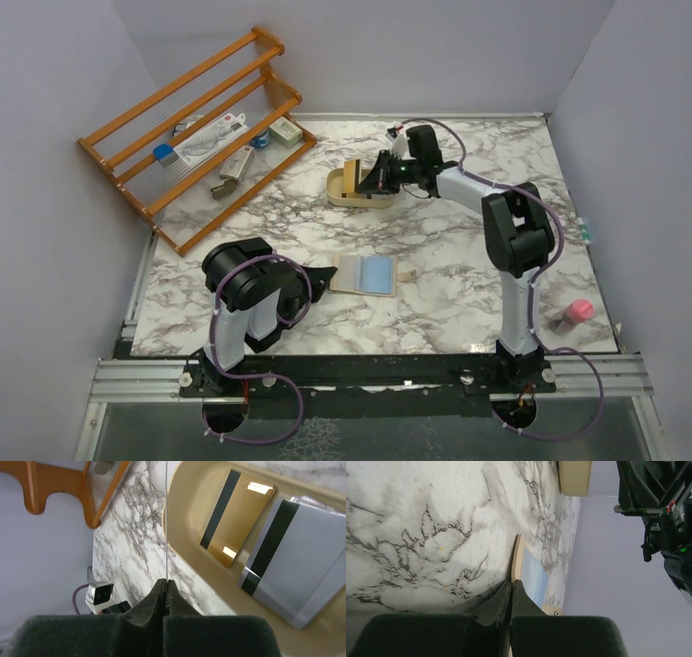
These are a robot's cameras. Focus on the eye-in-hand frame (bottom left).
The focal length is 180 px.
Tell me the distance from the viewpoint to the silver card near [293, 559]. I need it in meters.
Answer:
0.133
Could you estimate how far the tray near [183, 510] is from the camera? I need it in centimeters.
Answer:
21.3
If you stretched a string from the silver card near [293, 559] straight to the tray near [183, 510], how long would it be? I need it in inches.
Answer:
5.0
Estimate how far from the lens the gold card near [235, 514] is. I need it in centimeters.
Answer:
17.1
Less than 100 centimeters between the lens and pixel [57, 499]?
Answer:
Yes
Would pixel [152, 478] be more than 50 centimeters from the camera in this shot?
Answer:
No
